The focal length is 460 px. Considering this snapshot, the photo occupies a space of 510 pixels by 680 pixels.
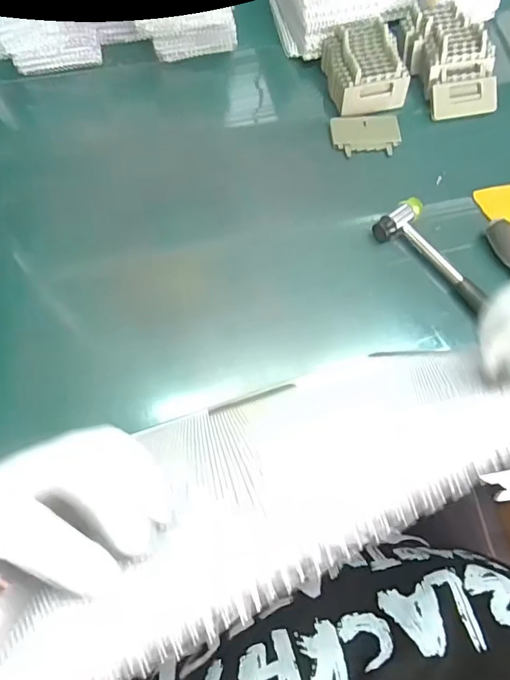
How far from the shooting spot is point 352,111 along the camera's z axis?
1.909ft

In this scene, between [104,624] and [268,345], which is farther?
[268,345]

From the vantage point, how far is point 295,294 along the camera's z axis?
795 millimetres

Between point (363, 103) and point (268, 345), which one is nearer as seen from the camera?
point (363, 103)

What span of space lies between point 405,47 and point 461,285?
33.2 cm

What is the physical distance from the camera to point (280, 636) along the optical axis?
0.845 ft

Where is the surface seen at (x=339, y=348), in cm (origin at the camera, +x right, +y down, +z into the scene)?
(13.9, 1.3, 76.6)

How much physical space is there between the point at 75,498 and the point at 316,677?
0.162 meters

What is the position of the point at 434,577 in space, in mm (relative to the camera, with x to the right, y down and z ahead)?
(105, 140, 273)

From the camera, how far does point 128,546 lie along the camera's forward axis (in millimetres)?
183

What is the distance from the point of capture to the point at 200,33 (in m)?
0.579

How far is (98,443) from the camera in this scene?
227 mm

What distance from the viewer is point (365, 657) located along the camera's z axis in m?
0.250

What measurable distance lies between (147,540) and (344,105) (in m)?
0.559

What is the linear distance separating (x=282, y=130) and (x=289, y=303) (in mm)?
276

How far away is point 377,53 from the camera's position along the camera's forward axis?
567 mm

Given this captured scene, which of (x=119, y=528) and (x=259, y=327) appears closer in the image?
(x=119, y=528)

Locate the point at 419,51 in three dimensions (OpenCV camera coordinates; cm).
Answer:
(21.1, -36.9, 59.4)

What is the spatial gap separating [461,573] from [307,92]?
1.991 ft

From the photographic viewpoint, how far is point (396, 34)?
0.600 m

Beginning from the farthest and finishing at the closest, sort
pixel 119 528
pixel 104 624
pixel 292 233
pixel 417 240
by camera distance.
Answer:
pixel 292 233 > pixel 417 240 > pixel 119 528 > pixel 104 624

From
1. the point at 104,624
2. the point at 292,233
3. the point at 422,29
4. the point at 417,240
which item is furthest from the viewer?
the point at 292,233

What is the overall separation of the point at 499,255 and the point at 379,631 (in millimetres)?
431
